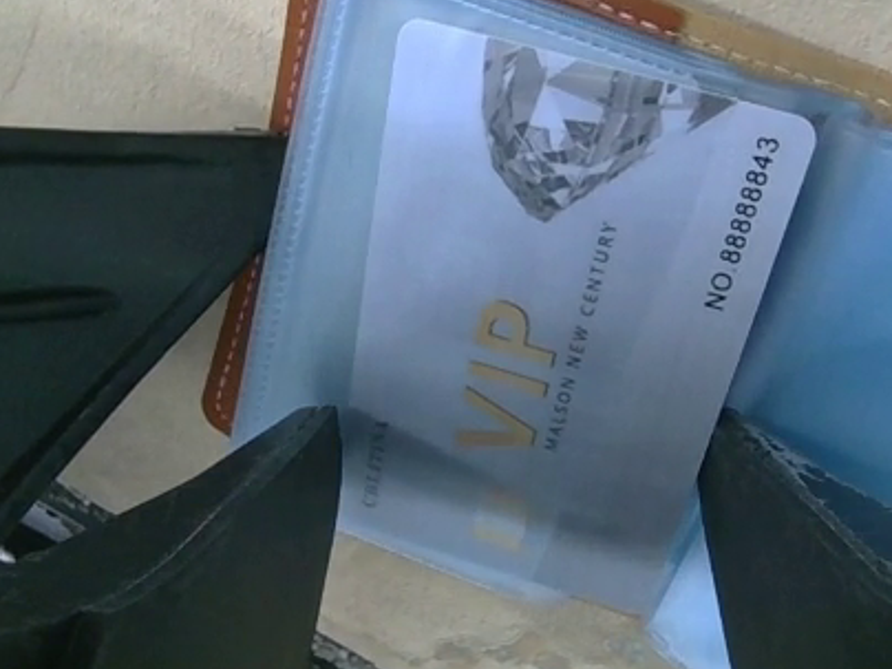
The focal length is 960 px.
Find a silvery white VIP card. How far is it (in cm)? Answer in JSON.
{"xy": [588, 188], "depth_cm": 12.8}
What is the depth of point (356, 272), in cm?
14.4
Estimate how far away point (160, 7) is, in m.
0.163
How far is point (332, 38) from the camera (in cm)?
13.3
